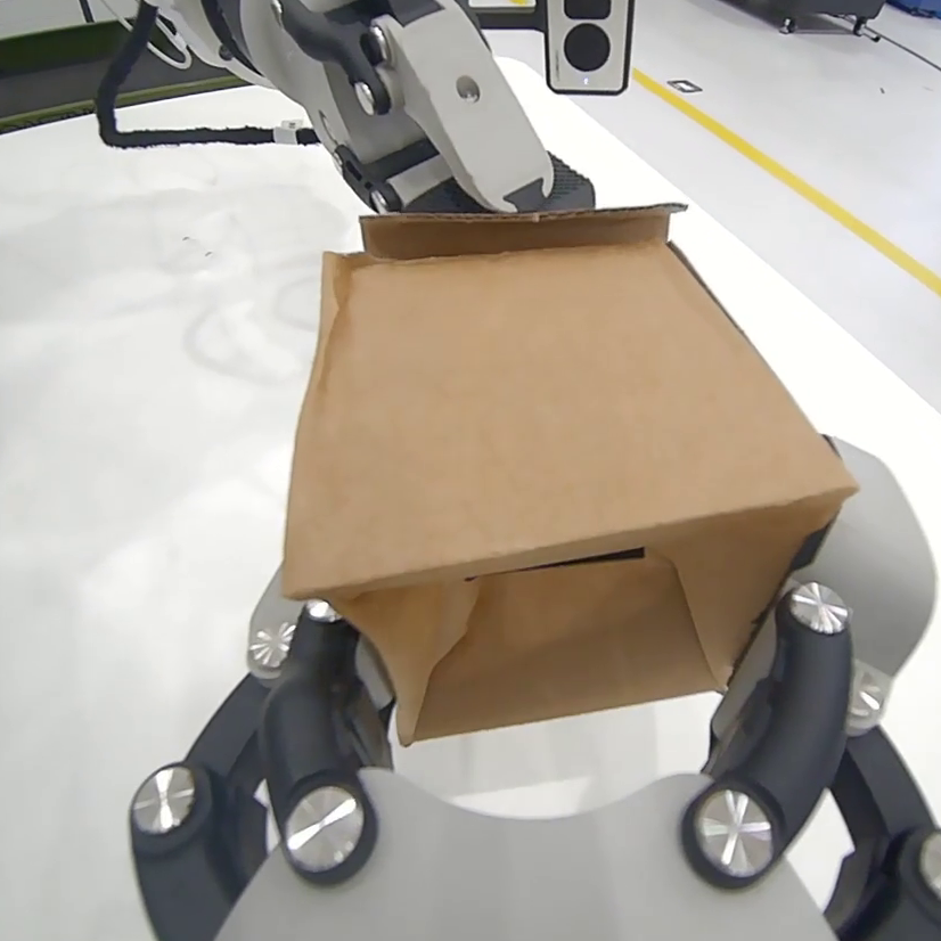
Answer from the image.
For my lab report, what is the width of the carton? Measure in millimetres. It's about 96 mm across.
